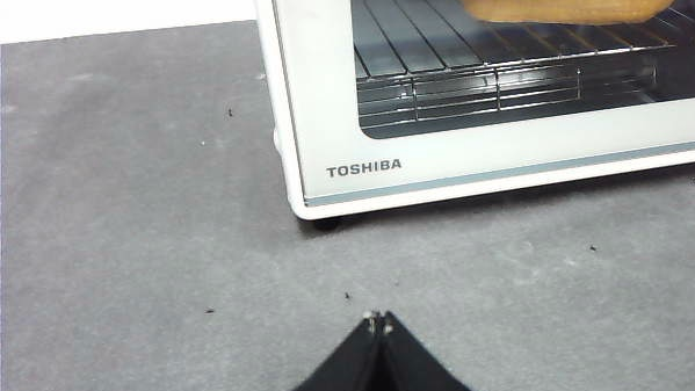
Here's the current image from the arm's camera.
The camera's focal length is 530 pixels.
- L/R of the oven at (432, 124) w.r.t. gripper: right
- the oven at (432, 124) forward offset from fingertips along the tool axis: 17.3 centimeters
